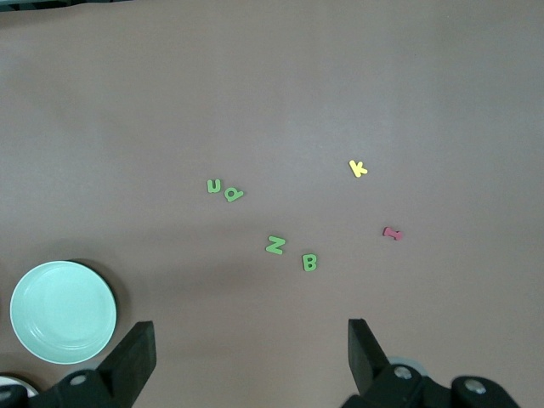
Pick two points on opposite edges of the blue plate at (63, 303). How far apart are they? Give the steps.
True size: about 19.5 cm
Edges: (63, 261), (63, 363)
Size in pixels = 363 - 261 = 102 px
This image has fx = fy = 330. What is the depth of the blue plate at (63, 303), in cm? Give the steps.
Depth = focal length * true size / size in pixels = 330 * 19.5 / 102 = 63.1 cm
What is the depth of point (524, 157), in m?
0.59
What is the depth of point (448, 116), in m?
0.59
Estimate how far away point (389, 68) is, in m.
0.59
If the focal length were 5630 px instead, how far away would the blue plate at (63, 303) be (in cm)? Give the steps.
Depth = focal length * true size / size in pixels = 5630 * 19.5 / 102 = 1076.3 cm
